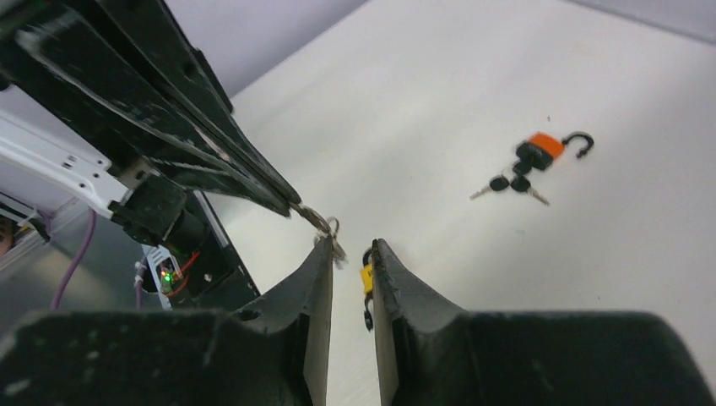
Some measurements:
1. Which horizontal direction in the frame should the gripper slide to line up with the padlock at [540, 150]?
right
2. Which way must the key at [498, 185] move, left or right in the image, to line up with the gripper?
left
